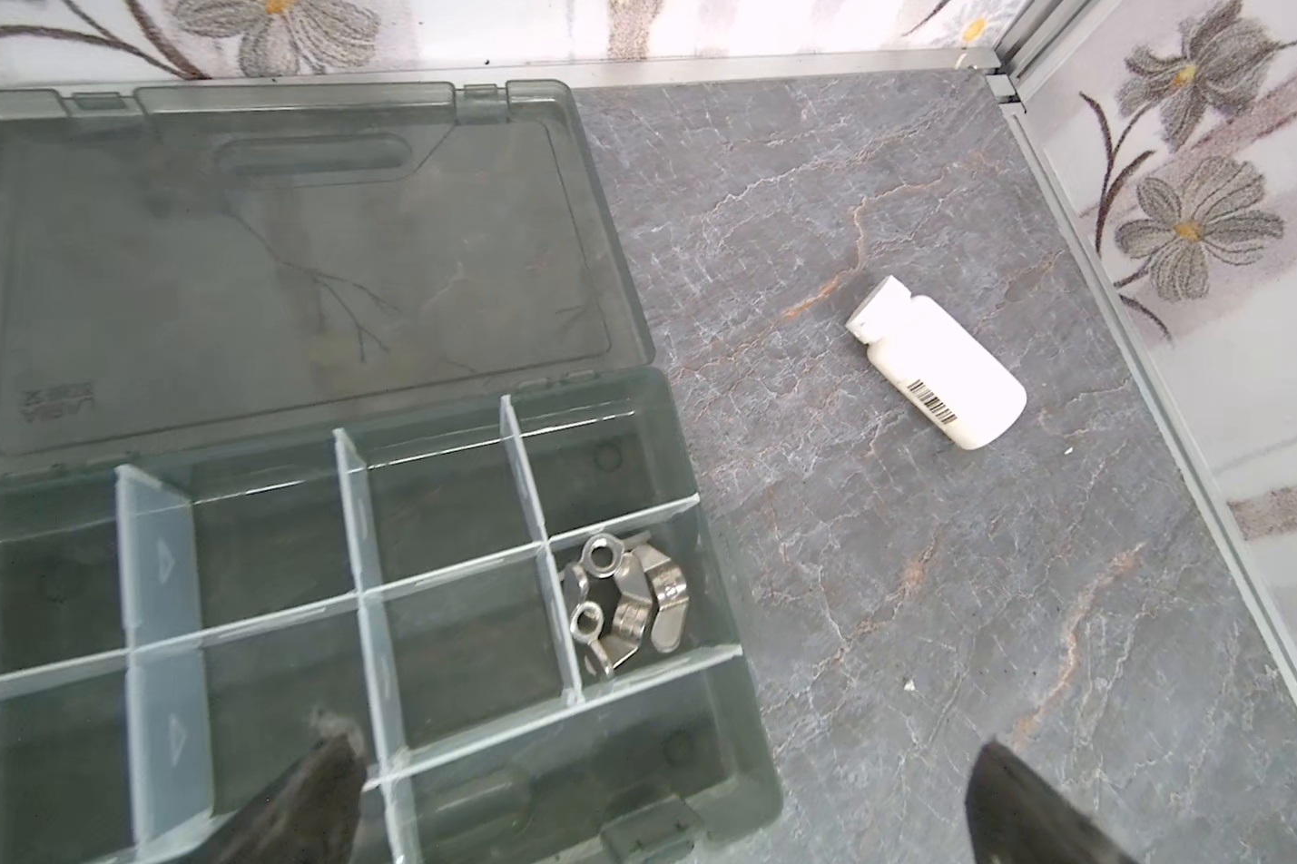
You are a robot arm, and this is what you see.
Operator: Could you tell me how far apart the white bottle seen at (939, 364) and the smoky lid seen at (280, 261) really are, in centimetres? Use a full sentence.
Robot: The distance from the white bottle to the smoky lid is 36 cm.
